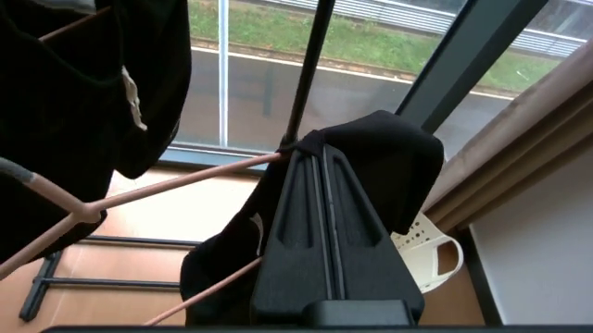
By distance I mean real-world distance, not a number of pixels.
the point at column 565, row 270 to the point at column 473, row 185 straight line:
15.3 in
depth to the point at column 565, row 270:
38.8 in
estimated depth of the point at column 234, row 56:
42.3 in
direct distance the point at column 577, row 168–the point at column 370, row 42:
31.6 in
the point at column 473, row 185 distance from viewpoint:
42.6 in
